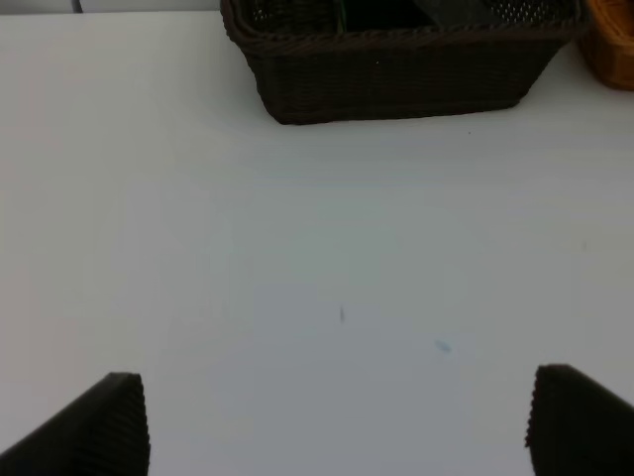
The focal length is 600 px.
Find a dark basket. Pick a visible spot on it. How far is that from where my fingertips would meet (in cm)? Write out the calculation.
Where the fingertips would meet: at (339, 388), depth ≈ 12.4 cm
Dark basket: at (397, 59), depth ≈ 47.5 cm
Forward = object depth − fingertip depth = 47.5 − 12.4 = 35.1 cm
Right of the fingertips ≈ 5.6 cm
Down from the fingertips ≈ -17.3 cm
Distance = √(forward² + right² + down²) = √(35.1² + 5.6² + (-17.3)²) = 39.5 cm
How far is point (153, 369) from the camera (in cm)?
39.9
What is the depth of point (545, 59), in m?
0.502
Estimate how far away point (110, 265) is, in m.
0.444
